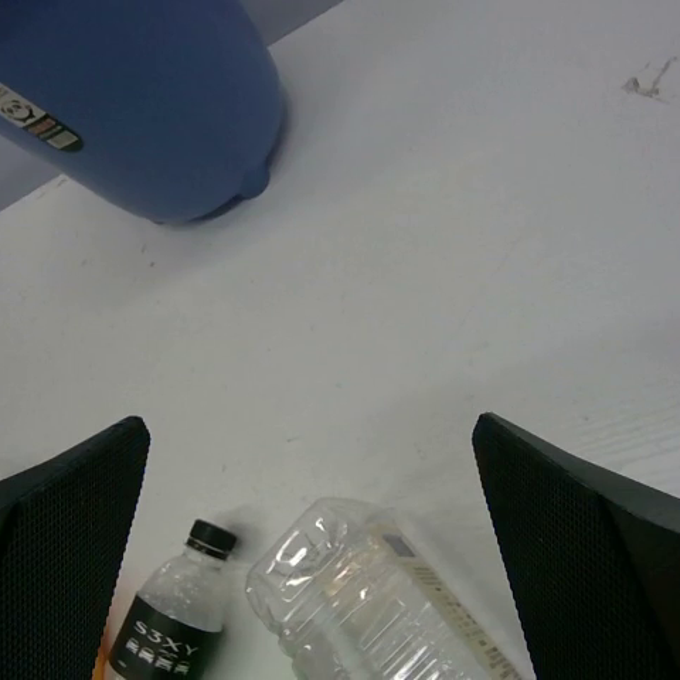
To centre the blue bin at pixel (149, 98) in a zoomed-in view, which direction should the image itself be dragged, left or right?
Right
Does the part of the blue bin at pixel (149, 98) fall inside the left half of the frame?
Yes
